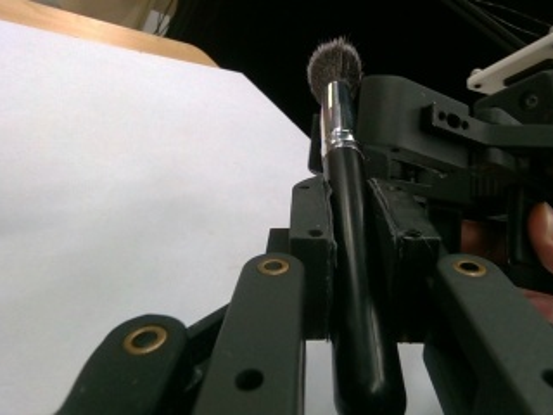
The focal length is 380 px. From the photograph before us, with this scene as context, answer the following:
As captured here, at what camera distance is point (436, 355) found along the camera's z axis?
0.234 feet

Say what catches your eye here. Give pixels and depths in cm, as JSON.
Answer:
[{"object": "bristles", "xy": [334, 66], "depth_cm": 16.3}]

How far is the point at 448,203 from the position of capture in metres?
0.172

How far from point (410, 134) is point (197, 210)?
0.713 ft

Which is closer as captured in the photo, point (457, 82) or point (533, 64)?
point (533, 64)

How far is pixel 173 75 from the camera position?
46.2cm

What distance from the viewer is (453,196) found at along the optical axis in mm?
170

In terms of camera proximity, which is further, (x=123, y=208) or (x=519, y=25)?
(x=519, y=25)

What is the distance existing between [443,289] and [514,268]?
0.344ft

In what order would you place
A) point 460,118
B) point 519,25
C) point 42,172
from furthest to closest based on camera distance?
1. point 519,25
2. point 42,172
3. point 460,118

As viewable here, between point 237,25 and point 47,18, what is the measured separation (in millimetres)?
897

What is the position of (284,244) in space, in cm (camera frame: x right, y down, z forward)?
(0.2, 0.9, 9.0)

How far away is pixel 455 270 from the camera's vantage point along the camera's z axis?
0.227 feet

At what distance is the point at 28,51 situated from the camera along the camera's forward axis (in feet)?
1.099

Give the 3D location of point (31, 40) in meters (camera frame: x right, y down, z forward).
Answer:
(-0.215, -0.147, 0.350)

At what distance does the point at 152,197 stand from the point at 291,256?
22.7 centimetres

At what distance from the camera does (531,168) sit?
12.8 cm

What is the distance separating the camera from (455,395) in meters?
0.063
